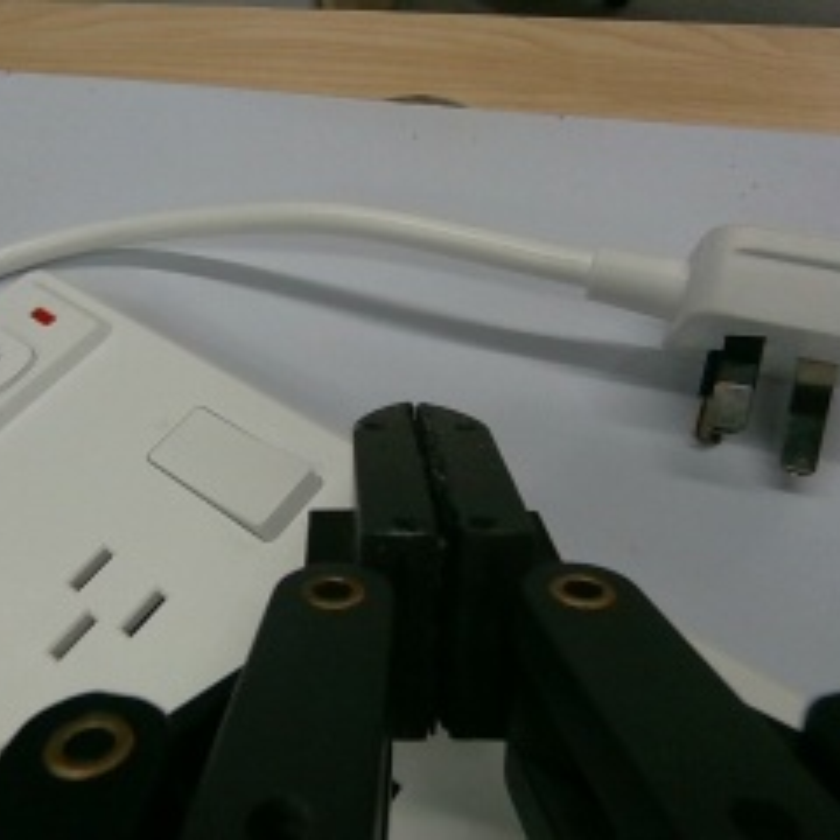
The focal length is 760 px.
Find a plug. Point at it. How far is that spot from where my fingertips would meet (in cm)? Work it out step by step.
Where the fingertips would meet: at (408, 464), depth ~ 11.2 cm
Plug: at (796, 306), depth ~ 12.3 cm
Ahead = object depth - fingertip depth = 12.3 - 11.2 = 1.1 cm
Right of the fingertips ~ 6.4 cm
Down from the fingertips ~ -2.5 cm
Distance = sqrt(ahead**2 + right**2 + down**2) = sqrt(1.1**2 + 6.4**2 + (-2.5)**2) = 7.0 cm
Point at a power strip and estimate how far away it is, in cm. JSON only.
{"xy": [19, 547], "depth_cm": 12.3}
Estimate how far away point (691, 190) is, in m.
0.19
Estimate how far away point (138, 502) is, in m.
0.12
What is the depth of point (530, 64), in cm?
27.4
